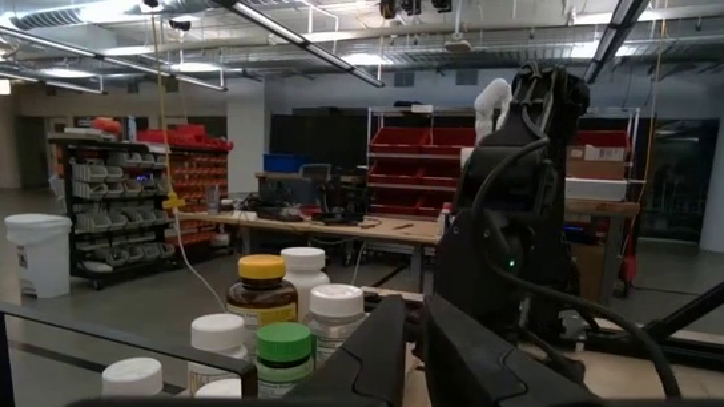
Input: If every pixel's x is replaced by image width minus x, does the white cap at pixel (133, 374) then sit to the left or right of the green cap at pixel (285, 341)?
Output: right
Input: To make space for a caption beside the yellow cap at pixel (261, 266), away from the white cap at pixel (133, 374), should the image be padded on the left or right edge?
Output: right
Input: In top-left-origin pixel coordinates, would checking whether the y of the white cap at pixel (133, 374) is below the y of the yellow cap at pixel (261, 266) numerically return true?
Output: no
